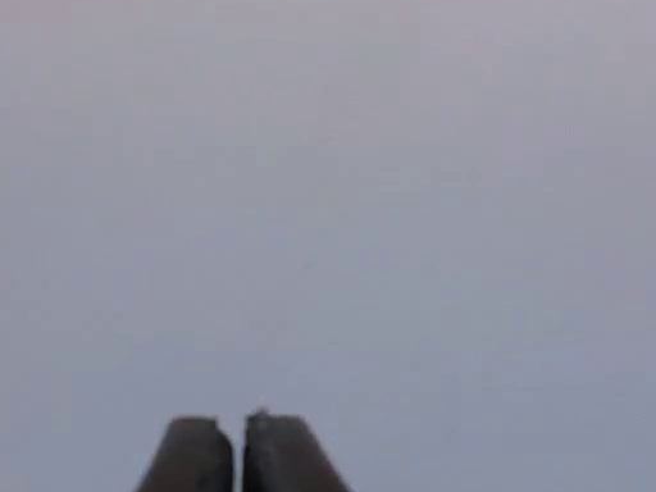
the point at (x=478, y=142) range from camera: 55.9 cm
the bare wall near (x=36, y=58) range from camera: 51.8 cm
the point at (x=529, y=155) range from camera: 56.4 cm
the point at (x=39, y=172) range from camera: 52.7 cm
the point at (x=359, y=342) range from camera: 56.4 cm
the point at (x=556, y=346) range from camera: 58.1 cm
